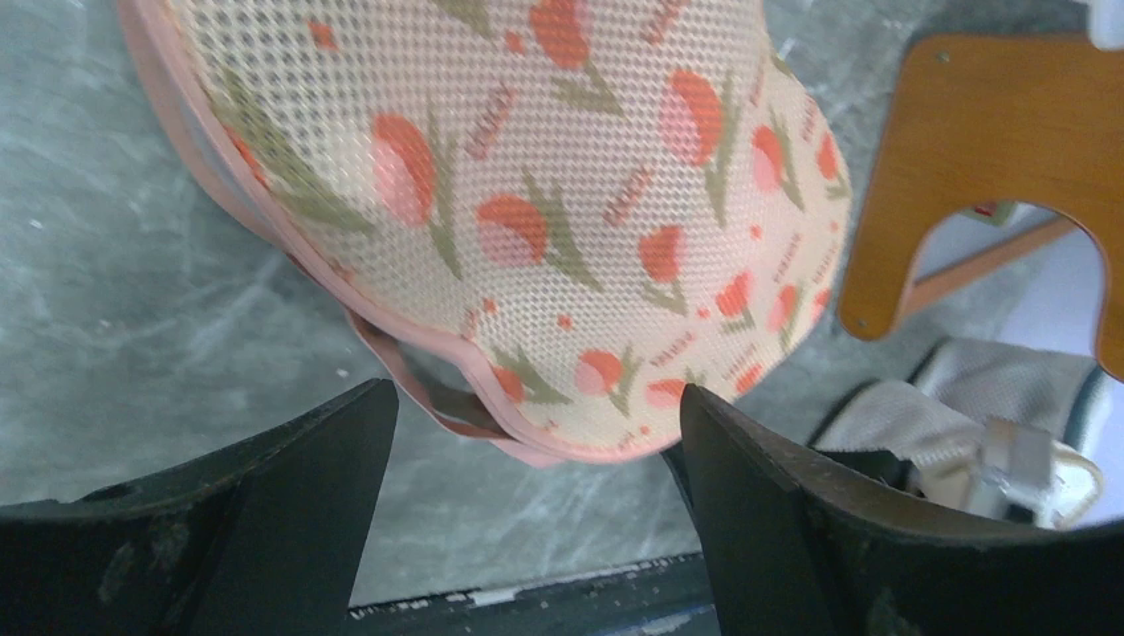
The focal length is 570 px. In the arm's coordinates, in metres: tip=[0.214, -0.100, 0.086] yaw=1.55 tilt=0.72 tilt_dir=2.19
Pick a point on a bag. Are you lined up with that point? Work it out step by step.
Bag: at (540, 171)
Going straight down, the gripper lands at: (464, 326)
Error right in the picture: about 0.027 m
Error up in the picture: about 0.045 m
Picture right, in the arm's axes = (cos(yaw), sin(yaw)) = (cos(1.55), sin(1.55)) = (0.021, 1.000)
Picture up, in the arm's axes = (-sin(yaw), cos(yaw)) = (-1.000, 0.021)
Move = error right * picture right + error up * picture up = 0.027 * (0.021, 1.000) + 0.045 * (-1.000, 0.021) = (-0.044, 0.028) m
Target = tip + move = (0.214, -0.100) + (-0.044, 0.028) = (0.170, -0.072) m
Distance to move = sqrt((-0.044)^2 + 0.028^2) = 0.052 m
Lined up (within 0.02 m)? 0.052 >= 0.02, so no
